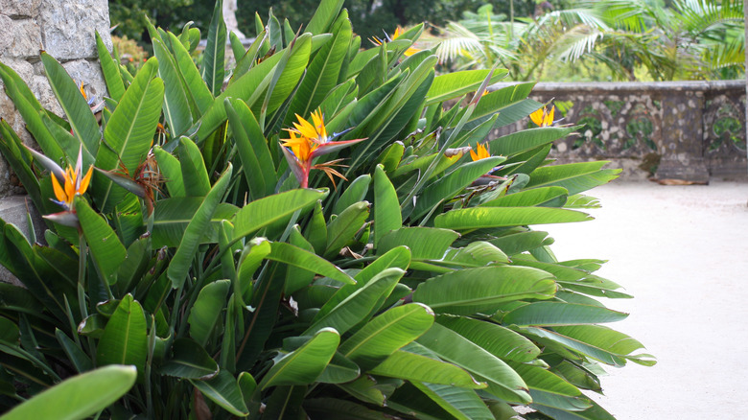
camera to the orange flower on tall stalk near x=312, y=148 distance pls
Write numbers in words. Two hundred forty-five centimetres
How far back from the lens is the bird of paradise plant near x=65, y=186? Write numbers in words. Two hundred twenty-two centimetres
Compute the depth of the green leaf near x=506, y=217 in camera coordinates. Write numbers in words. Two hundred seventy-three centimetres
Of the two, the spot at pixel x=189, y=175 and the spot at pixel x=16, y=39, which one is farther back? The spot at pixel x=16, y=39
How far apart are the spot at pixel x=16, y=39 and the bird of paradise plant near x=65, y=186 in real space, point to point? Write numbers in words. Eighty-eight centimetres
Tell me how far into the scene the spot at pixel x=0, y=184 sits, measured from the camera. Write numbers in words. Two hundred eighty-four centimetres
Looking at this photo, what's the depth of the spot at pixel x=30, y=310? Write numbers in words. Two hundred fifty-three centimetres
